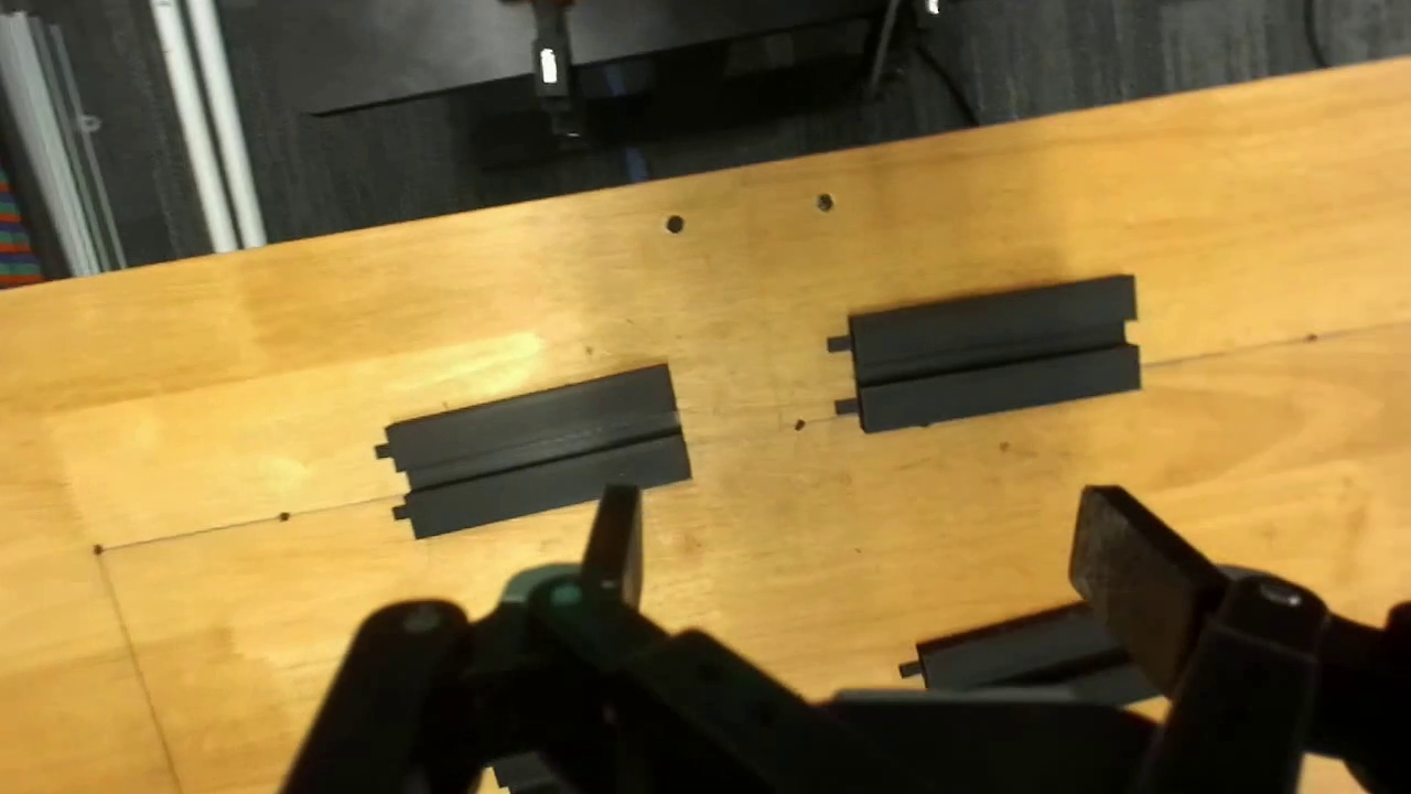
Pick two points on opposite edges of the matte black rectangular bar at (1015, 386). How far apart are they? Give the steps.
Actual span ~ 15.3 cm
Edges: (860, 412), (1139, 367)
Apparent span = sqrt((1139 - 860)**2 + (412 - 367)**2) = 283 px
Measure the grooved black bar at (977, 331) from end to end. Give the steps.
Actual span ~ 15.6 cm
Edges: (853, 352), (1136, 306)
Apparent span = sqrt((1136 - 853)**2 + (352 - 306)**2) = 287 px
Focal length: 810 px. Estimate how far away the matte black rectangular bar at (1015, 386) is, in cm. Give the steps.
Distance = focal length * actual span / apparent span = 810 * 15.3 / 283 = 43.8 cm
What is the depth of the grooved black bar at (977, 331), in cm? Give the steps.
Distance = focal length * actual span / apparent span = 810 * 15.6 / 287 = 44.0 cm
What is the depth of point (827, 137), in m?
1.303
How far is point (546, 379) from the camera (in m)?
0.441
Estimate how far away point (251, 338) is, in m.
0.435
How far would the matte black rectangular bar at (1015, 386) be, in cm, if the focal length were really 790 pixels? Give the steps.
Distance = focal length * actual span / apparent span = 790 * 15.3 / 283 = 42.7 cm
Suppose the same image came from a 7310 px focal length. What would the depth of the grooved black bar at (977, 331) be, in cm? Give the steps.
Distance = focal length * actual span / apparent span = 7310 * 15.6 / 287 = 397.3 cm
